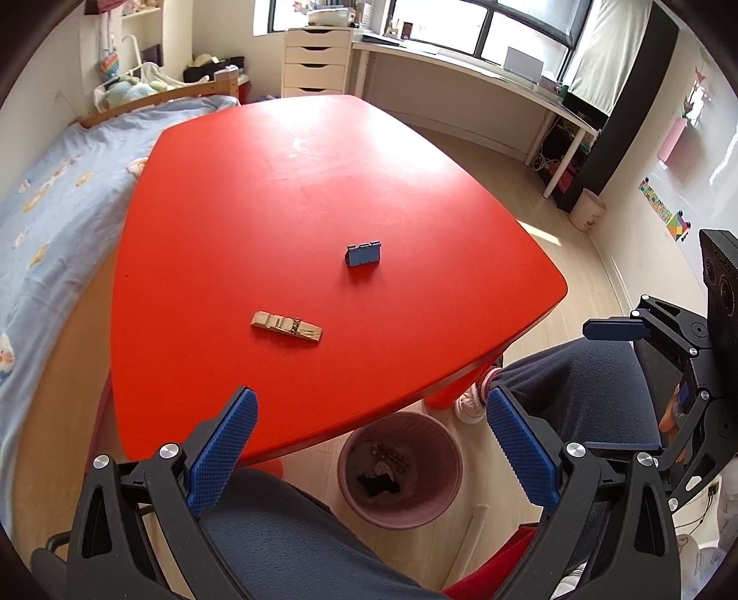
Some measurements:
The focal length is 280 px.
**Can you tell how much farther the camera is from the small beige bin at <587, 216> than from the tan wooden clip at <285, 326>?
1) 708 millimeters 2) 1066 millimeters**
2) 1066 millimeters

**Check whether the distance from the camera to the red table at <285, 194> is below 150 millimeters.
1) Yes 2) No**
2) No

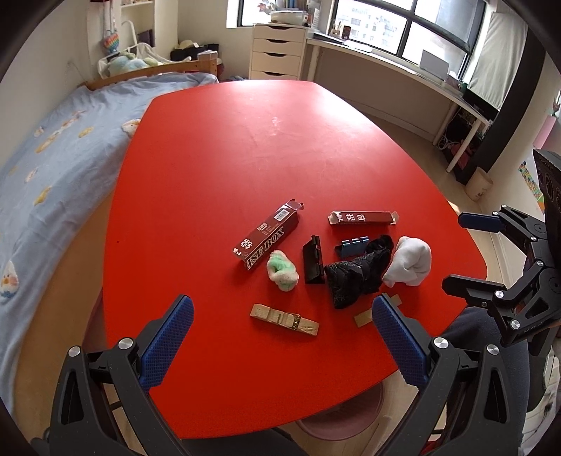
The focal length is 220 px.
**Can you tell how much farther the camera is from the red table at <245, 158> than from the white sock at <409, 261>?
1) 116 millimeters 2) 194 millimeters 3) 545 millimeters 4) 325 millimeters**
1) 116 millimeters

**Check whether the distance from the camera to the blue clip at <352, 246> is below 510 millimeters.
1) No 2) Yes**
2) Yes

